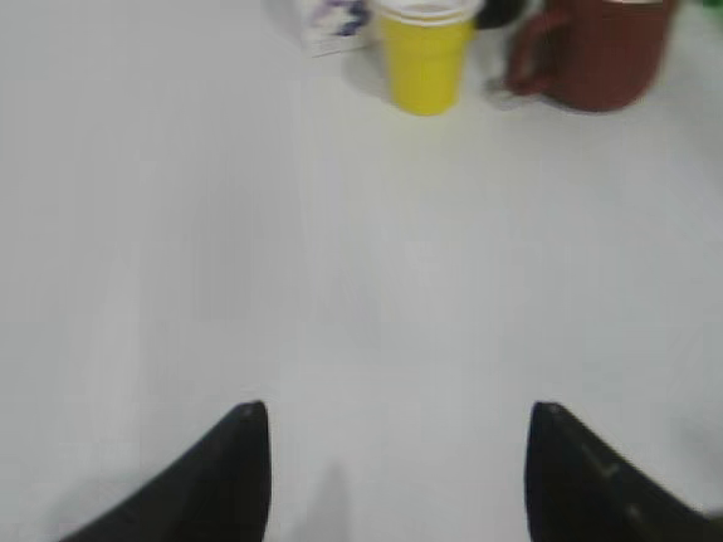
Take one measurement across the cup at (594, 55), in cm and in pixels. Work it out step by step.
True size ≈ 9.9 cm
Edges: (511, 55), (662, 55)
Size in the image = 662 - 511 = 151 px
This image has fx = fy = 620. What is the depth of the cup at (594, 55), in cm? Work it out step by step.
Depth = focal length × true size / size in the image = 620 × 9.9 / 151 = 40.6 cm
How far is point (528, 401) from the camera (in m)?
0.302
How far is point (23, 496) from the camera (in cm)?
27.5
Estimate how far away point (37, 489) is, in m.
0.277
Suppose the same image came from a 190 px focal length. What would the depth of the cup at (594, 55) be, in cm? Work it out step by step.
Depth = focal length × true size / size in the image = 190 × 9.9 / 151 = 12.5 cm
